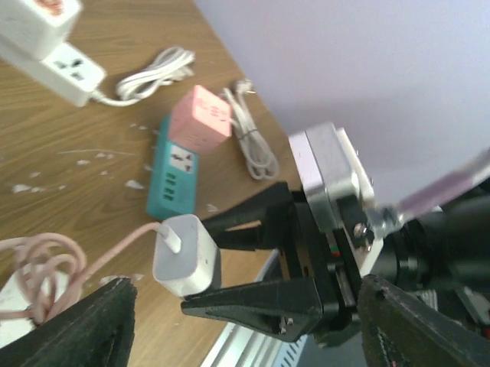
Prompt: From the camera's view, which way, right or left, would the gripper need to slide to meet the block at x=201, y=116?
Response: left

Prompt: First claim: the plug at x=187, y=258 is not nearer the camera than the block at x=201, y=116. Second claim: the block at x=201, y=116 is not nearer the camera than the plug. Which is mistaken, the first claim or the second claim?
Response: the first claim

Prompt: If a depth map placed the block at x=201, y=116 at the distance where the plug really is, would the mapped distance for the block at x=201, y=116 be too high or too low?
Response: too low

